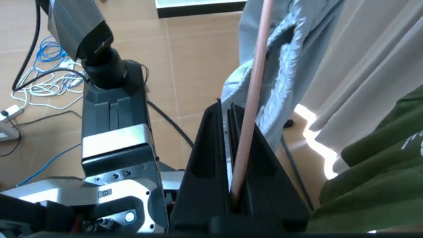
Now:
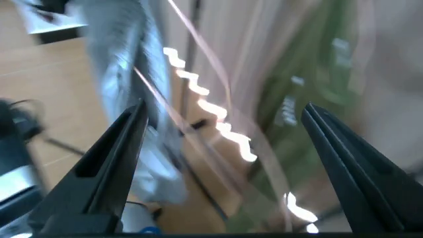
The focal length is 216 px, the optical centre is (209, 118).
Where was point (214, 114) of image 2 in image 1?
[304, 118]
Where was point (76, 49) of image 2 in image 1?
[186, 26]
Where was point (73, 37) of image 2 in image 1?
[185, 15]
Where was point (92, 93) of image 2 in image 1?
[190, 69]
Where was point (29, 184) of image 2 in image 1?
[144, 140]
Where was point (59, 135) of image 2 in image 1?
[157, 100]
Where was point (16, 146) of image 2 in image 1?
[140, 105]
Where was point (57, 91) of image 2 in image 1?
[162, 61]
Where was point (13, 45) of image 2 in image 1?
[139, 16]
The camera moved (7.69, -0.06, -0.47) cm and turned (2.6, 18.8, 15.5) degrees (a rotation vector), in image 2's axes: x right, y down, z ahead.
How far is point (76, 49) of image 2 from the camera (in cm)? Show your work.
Match in image 1: (186, 26)
Lens distortion: small
Corrected for the turn = (186, 26) rotated by (-2.6, -18.8, -15.5) degrees = (85, 48)
Shift in x = 85 - 76 = 9 px, too small to triangulate
Estimated depth ≈ 169.0 cm
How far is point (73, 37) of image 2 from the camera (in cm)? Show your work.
Match in image 1: (185, 15)
Lens distortion: small
Corrected for the turn = (185, 15) rotated by (-2.6, -18.8, -15.5) degrees = (80, 37)
Shift in x = 80 - 73 = 7 px, too small to triangulate
Estimated depth ≈ 179.5 cm
